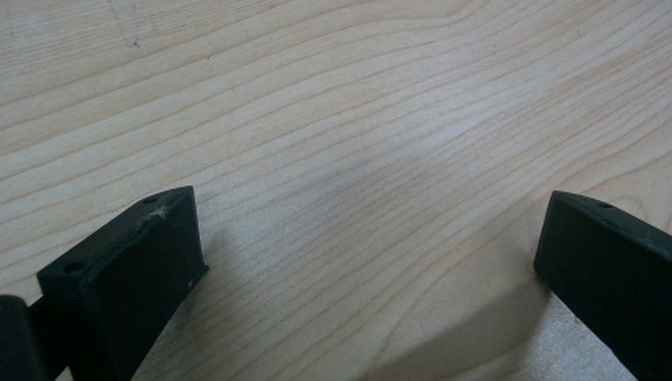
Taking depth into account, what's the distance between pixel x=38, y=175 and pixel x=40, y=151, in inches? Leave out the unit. 0.4
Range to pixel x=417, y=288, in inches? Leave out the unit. 3.9
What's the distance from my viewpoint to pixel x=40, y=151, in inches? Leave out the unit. 4.5
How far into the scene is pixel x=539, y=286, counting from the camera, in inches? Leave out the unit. 3.9
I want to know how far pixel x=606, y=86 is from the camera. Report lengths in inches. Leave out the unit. 5.0
